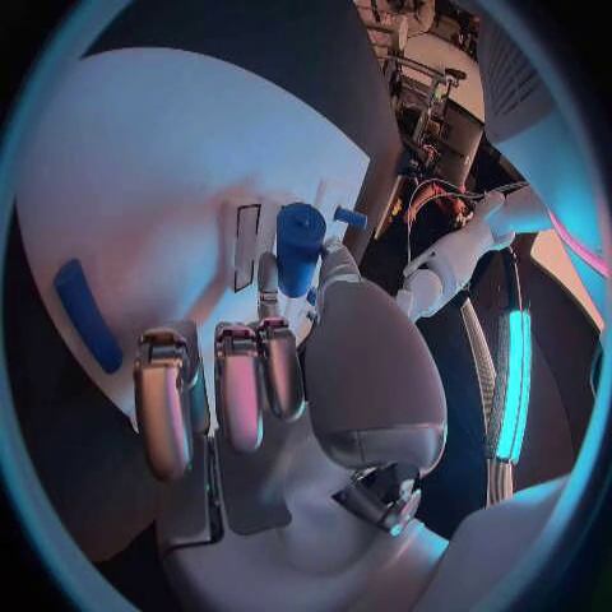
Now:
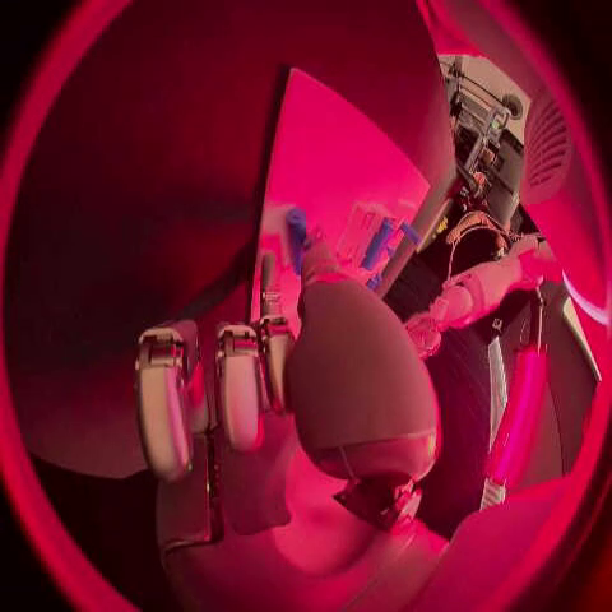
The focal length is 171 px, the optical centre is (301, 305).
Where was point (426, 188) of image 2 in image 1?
[366, 162]
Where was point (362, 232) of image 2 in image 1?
[246, 243]
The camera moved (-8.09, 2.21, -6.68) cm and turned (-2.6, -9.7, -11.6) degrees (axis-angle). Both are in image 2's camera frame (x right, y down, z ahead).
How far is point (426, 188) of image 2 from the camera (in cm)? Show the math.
Match in image 1: (366, 162)
Lens distortion: too large to triangulate
Depth ≈ 27.2 cm
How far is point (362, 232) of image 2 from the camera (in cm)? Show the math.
Match in image 1: (246, 243)
Lens distortion: too large to triangulate
Depth ≈ 18.1 cm
